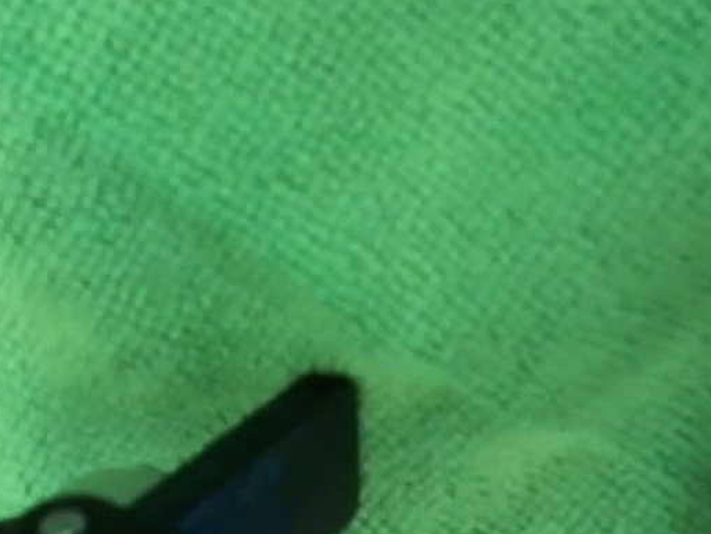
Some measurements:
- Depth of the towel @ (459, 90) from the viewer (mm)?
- The depth is 124 millimeters.
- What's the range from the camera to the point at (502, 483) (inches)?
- I'd say 5.7 inches.
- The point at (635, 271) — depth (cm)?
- Roughly 12.9 centimeters from the viewpoint.
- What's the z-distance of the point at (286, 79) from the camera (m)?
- About 0.128 meters from the camera.
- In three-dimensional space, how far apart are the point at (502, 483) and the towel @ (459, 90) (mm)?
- Estimated: 56 millimeters.
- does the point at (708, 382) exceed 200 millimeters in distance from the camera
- no
